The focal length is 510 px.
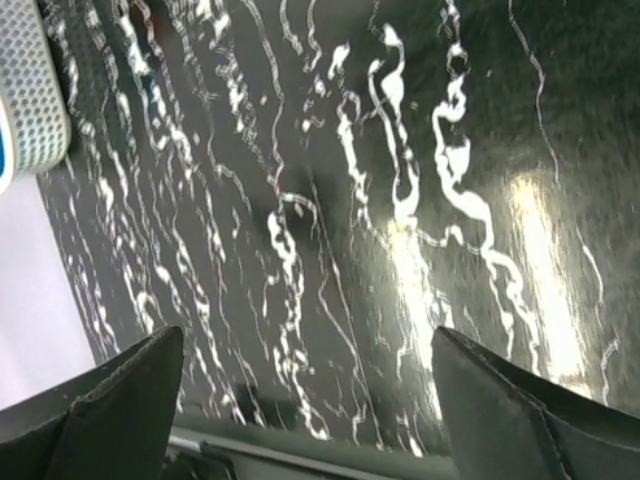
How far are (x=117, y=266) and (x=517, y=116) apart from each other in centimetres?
54.8

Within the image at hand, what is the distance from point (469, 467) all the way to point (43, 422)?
0.09 metres

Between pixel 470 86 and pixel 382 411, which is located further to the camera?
pixel 382 411

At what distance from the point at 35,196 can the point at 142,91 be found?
41.5 centimetres

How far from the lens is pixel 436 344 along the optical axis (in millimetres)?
144

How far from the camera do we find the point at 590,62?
0.24m

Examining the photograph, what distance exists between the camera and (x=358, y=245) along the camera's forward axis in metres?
0.37

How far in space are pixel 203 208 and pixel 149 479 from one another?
39.6 centimetres

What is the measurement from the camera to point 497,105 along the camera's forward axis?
0.911 ft

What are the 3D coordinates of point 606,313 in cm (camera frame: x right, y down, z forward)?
(14.8, 3.8, 26.0)

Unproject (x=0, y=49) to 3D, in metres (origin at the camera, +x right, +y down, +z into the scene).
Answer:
(-0.362, -0.215, 0.577)

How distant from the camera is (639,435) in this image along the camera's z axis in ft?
0.23

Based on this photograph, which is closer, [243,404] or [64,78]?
[243,404]

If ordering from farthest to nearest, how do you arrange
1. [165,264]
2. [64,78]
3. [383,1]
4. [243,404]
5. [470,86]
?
[64,78], [165,264], [243,404], [383,1], [470,86]

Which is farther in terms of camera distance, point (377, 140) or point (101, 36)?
point (101, 36)

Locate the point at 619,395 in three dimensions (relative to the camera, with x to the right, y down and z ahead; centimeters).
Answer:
(15.8, 8.2, 26.4)

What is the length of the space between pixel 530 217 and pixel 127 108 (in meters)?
0.44

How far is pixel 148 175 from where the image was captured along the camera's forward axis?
1.808ft

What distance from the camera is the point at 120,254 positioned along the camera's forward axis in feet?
2.12

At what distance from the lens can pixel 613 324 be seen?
26.0 centimetres

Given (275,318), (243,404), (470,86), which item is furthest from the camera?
(243,404)

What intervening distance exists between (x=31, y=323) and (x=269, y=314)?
542 mm

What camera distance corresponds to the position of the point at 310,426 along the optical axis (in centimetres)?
45.4
